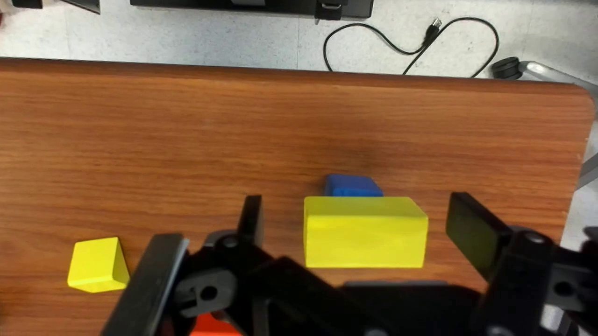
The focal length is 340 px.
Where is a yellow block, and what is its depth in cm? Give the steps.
Pixel: (364, 240)
Endpoints: (303, 232), (427, 233)
Size in pixels = sqrt((427 - 303)**2 + (233 - 232)**2) = 124 px
True size ~ 5.6 cm
Depth = focal length * true size / size in pixels = 340 * 5.6 / 124 = 15.4 cm
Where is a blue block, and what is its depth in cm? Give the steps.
Pixel: (352, 185)
Endpoints: (325, 184), (377, 185)
Size in pixels = sqrt((377 - 325)**2 + (185 - 184)**2) = 52 px
True size ~ 3.2 cm
Depth = focal length * true size / size in pixels = 340 * 3.2 / 52 = 20.9 cm
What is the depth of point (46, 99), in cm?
21.2
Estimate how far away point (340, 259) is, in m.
0.159
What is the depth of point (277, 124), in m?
0.218
